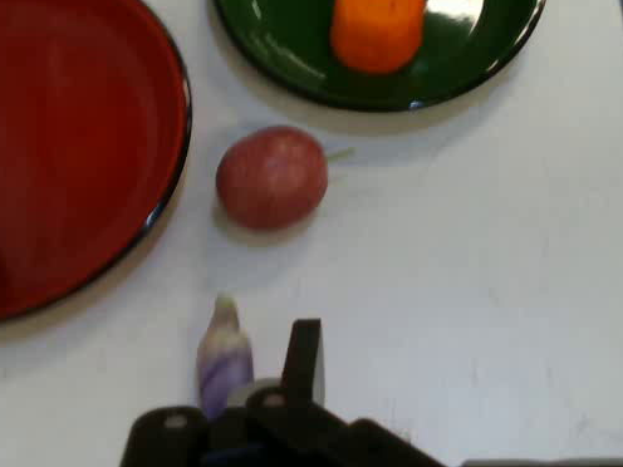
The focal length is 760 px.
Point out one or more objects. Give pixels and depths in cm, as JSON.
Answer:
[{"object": "red plate", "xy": [73, 118], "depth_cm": 49.6}, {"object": "reddish radish", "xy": [271, 176], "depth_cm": 42.7}, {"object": "orange fruit", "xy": [378, 15], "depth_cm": 46.8}]

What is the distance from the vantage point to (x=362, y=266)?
0.460 meters

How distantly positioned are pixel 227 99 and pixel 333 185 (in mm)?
93

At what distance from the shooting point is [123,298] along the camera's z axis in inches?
18.11

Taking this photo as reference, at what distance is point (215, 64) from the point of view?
20.17 inches

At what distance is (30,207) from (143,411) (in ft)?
0.473

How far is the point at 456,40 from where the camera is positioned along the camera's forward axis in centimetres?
50.9

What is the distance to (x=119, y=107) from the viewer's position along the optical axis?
19.51 inches

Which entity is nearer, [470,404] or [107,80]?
[470,404]

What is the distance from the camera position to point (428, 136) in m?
0.488

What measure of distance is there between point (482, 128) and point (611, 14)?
0.130 m

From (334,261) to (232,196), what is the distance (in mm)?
75

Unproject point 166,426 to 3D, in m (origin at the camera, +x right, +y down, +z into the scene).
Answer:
(-0.022, 0.030, 0.121)

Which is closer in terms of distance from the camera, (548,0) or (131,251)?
(131,251)

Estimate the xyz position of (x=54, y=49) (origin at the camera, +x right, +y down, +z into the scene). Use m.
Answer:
(-0.170, -0.122, 0.512)

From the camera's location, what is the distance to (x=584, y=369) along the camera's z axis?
0.434 m

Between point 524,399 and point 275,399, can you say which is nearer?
point 275,399

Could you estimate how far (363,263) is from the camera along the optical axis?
46.1cm
